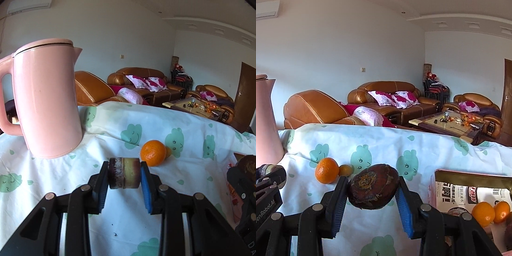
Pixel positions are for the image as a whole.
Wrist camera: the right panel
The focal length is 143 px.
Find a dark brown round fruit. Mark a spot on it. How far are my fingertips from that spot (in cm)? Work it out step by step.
Where the fingertips would meet: pixel (371, 182), depth ≈ 12.9 cm
Dark brown round fruit: pixel (373, 190), depth ≈ 9.6 cm
Forward = object depth − fingertip depth = 9.6 − 12.9 = -3.3 cm
Right of the fingertips ≈ 0.1 cm
Down from the fingertips ≈ -0.4 cm
Distance = √(forward² + right² + down²) = √((-3.3)² + 0.1² + (-0.4)²) = 3.3 cm
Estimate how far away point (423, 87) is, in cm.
396.6
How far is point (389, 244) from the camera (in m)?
0.14
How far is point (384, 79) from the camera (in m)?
3.04
